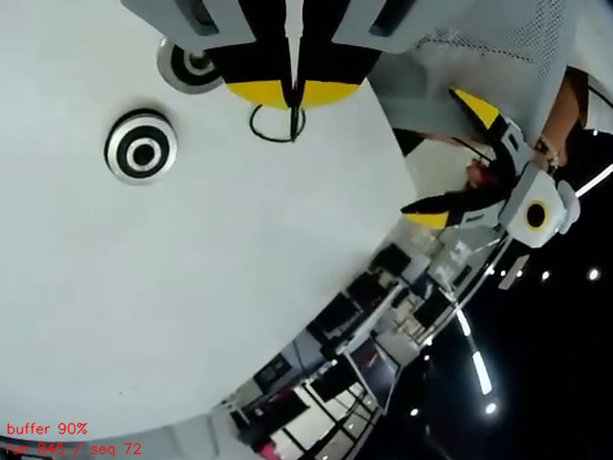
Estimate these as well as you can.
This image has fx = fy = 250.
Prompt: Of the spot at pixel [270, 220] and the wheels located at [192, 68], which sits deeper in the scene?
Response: spot at pixel [270, 220]

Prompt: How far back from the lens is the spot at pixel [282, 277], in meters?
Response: 0.350

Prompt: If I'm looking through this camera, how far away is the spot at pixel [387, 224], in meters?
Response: 0.514

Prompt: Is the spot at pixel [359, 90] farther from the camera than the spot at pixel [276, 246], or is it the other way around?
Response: spot at pixel [276, 246]

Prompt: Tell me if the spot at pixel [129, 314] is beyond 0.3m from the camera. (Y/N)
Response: N

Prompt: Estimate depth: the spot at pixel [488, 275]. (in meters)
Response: 4.024

